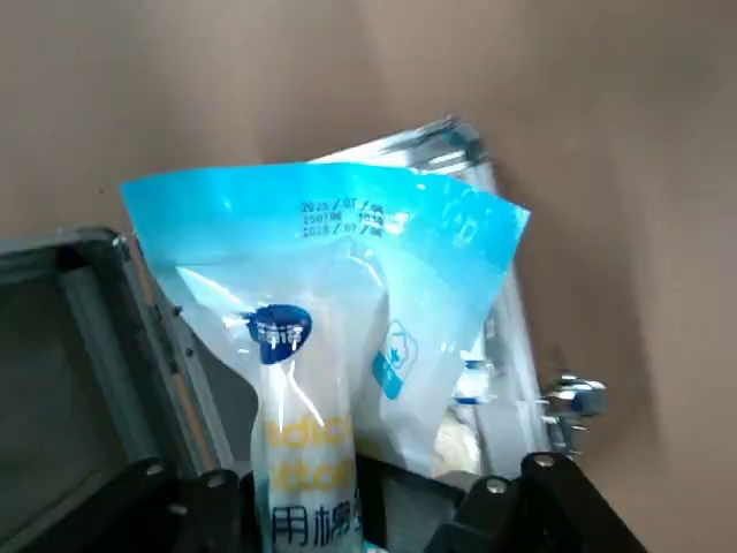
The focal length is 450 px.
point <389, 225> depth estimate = 11.9 centimetres
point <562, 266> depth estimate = 26.9 centimetres
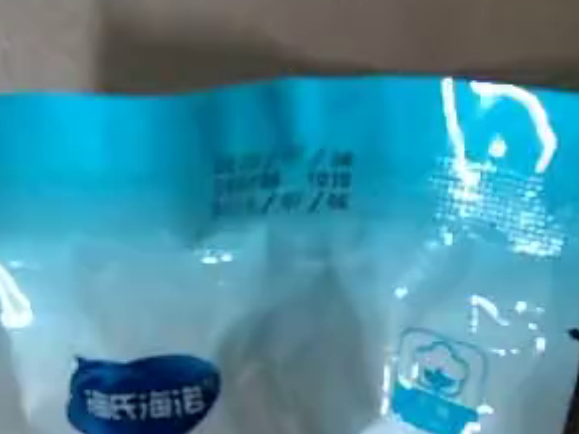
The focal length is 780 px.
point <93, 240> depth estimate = 9.5 centimetres
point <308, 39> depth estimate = 10.8 centimetres
